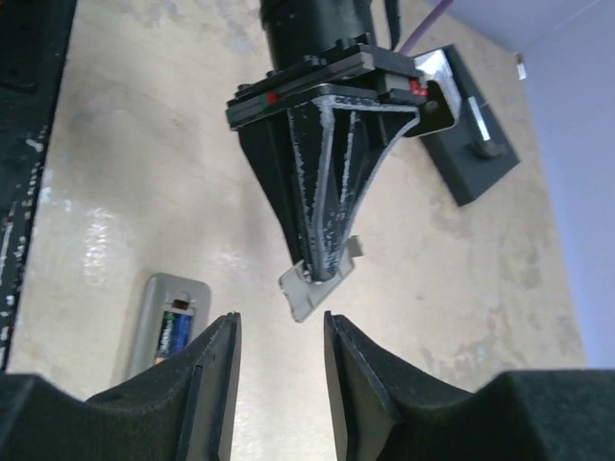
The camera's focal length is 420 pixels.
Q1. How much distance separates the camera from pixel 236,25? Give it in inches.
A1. 16.9 in

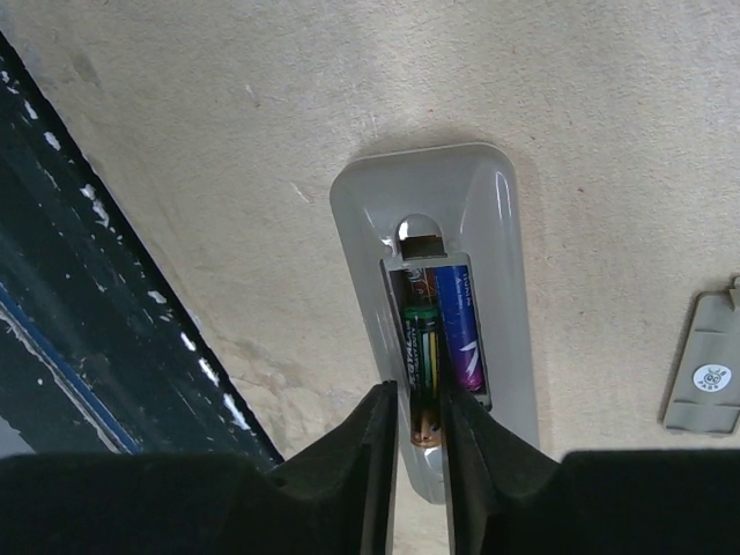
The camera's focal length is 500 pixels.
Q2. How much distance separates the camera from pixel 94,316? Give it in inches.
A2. 7.8 in

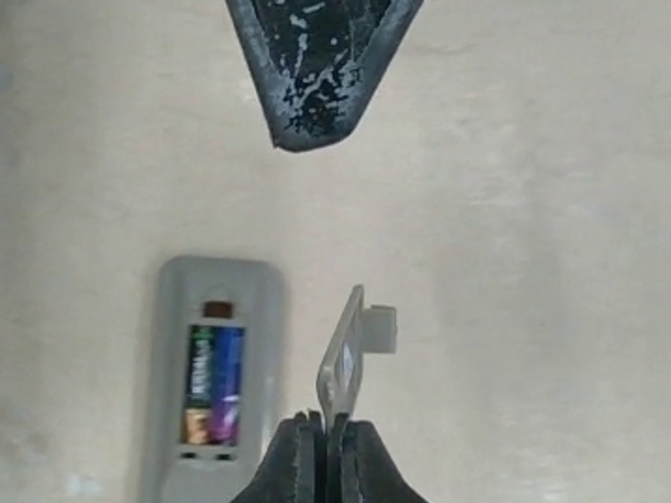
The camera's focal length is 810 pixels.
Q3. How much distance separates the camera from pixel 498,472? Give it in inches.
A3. 13.2 in

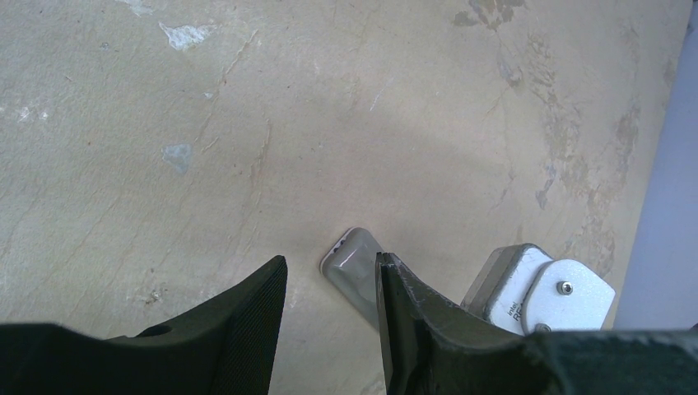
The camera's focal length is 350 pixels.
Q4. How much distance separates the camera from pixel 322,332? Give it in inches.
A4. 11.3 in

